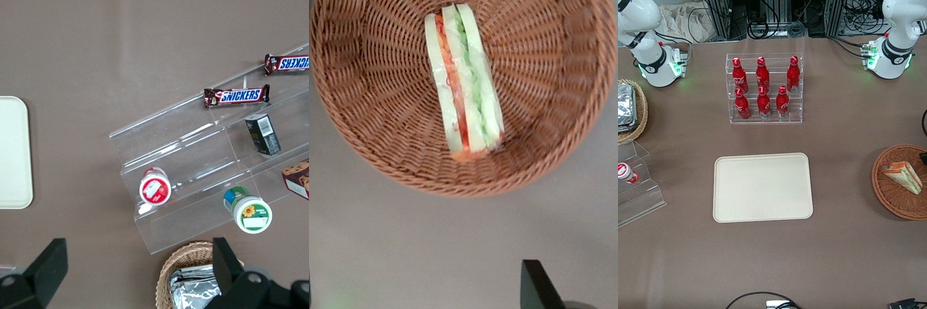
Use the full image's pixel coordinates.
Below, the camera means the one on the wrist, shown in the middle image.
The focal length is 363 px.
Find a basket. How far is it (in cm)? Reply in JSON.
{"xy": [369, 42], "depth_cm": 39.1}
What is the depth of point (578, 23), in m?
0.336
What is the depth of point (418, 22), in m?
0.376
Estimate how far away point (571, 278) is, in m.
0.496
